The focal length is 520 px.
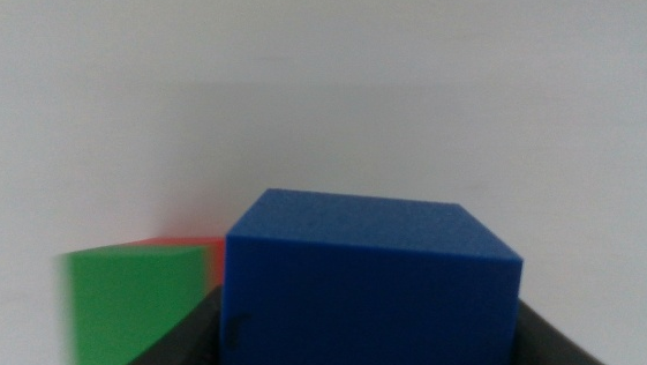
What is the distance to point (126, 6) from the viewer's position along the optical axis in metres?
0.319

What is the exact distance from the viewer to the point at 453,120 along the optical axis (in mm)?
314

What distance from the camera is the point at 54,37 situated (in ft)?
1.054

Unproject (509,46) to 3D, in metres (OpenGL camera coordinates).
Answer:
(0.111, 0.081, -0.312)

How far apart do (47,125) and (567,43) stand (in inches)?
12.48

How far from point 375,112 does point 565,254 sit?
140mm

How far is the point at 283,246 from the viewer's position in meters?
0.102

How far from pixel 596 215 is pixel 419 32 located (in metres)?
0.150

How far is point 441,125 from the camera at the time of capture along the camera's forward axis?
1.031 feet

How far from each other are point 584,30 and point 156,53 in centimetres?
25.6

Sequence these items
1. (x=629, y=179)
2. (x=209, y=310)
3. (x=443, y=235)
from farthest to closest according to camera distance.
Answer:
(x=629, y=179), (x=443, y=235), (x=209, y=310)

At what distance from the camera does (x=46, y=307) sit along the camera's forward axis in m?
0.321

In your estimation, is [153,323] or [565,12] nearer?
[153,323]

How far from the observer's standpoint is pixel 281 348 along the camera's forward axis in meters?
0.102

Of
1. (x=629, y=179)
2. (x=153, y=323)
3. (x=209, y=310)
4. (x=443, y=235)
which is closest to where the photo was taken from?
(x=209, y=310)

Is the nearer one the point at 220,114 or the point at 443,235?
the point at 443,235

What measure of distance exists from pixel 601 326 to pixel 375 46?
0.696ft

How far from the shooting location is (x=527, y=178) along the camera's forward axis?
311 mm

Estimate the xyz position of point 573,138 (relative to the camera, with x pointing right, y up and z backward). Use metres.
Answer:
(0.148, 0.026, -0.309)

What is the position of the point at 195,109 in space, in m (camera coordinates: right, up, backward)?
(-0.078, 0.044, -0.318)

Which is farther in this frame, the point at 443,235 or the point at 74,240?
the point at 74,240

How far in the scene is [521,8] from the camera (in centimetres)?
31.2

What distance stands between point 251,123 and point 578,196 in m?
0.199
